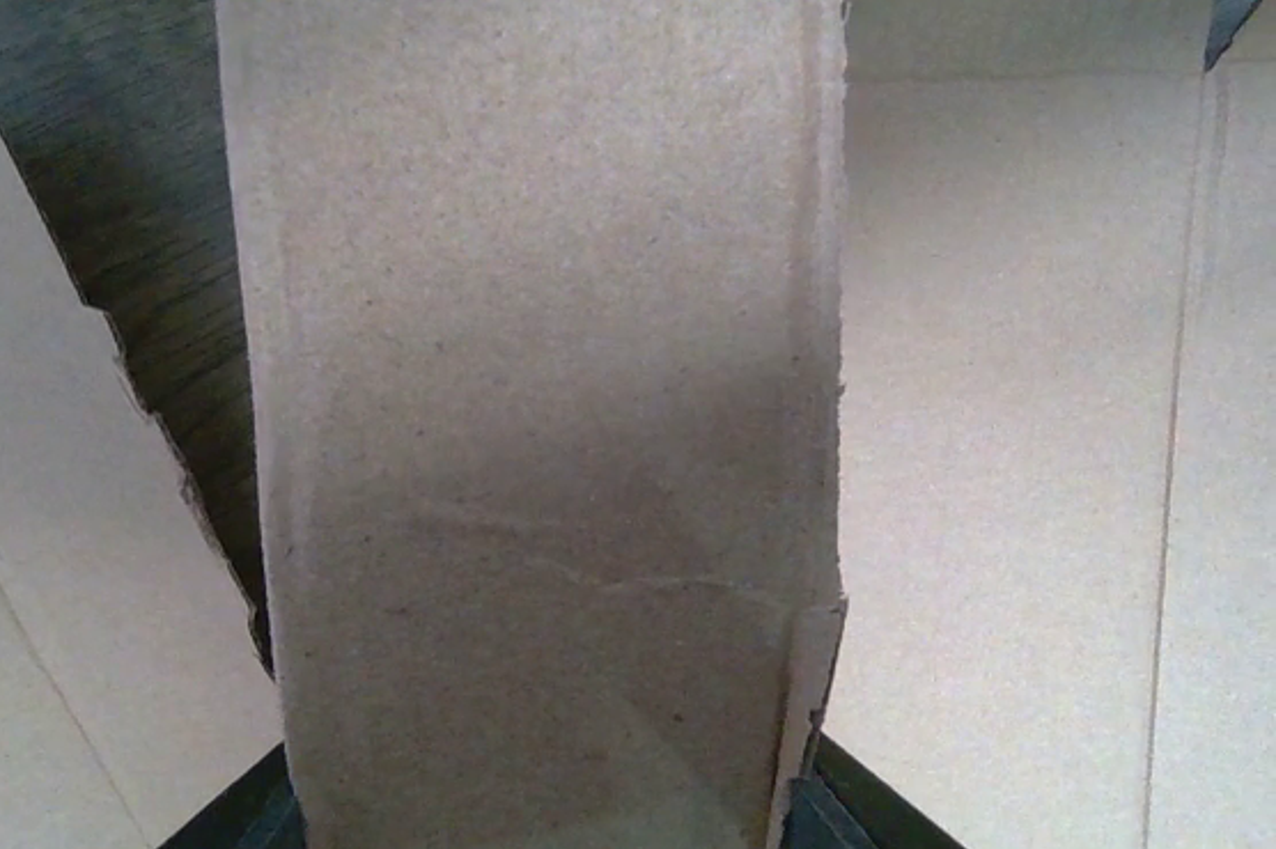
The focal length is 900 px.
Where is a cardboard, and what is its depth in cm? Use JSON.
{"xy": [533, 134], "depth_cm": 6.6}
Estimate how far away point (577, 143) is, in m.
0.067
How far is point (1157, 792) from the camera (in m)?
0.202
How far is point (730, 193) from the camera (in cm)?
6.9
